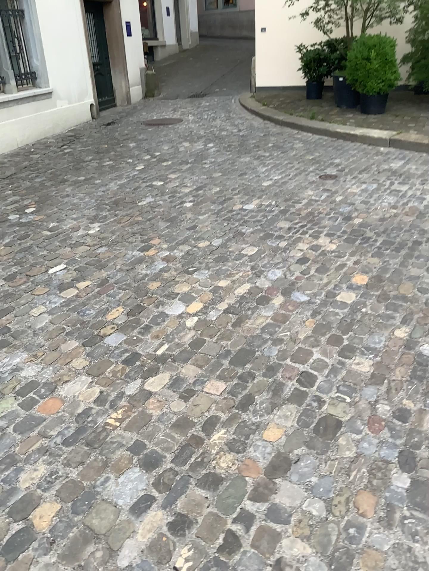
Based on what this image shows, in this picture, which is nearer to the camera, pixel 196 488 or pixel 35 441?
pixel 196 488

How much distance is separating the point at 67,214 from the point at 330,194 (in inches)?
93.4

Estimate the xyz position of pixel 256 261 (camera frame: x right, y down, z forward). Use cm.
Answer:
(30, -13, 325)

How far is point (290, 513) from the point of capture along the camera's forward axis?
5.23 ft

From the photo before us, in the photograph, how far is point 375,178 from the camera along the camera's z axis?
4.50m

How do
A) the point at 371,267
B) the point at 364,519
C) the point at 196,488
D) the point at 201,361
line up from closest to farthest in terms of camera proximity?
the point at 364,519
the point at 196,488
the point at 201,361
the point at 371,267

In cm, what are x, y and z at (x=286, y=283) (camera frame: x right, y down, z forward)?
(45, 3, 297)

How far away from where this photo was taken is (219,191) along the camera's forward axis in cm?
444

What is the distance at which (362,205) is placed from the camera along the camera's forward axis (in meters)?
4.07

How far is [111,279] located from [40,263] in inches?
25.9

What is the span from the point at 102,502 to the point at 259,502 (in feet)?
1.79

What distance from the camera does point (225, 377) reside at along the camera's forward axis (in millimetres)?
2225

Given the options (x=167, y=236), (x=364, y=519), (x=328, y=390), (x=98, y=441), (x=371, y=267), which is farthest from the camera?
(x=167, y=236)

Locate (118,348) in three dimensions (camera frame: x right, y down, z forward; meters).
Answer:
(-0.49, 0.35, 2.45)

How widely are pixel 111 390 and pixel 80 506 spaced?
594mm

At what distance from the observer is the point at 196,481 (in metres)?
1.73

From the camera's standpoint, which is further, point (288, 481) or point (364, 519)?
point (288, 481)

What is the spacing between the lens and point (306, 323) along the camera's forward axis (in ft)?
8.46

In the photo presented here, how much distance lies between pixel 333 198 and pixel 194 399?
267 cm

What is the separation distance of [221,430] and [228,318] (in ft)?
2.68

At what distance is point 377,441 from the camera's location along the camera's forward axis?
6.04 feet

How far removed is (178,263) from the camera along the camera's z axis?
3.27 meters

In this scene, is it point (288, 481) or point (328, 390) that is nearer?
point (288, 481)
